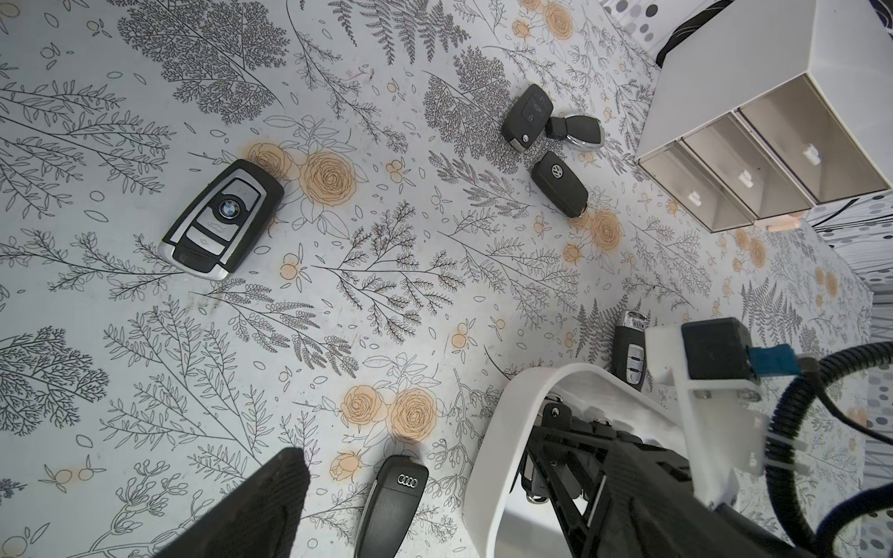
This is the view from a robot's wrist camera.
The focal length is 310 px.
Drag the BMW key fob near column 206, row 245 horizontally toward the nearest side edge of the frame. Which of its sides is at the front, right or left?
Left.
Which side should I shove the BMW key fob from, right or left, so it slides out of the frame across the closer side edge?
Right.
If this photo were flipped upside down, would the car key near column 525, row 121 appear below the BMW key fob?
Yes.
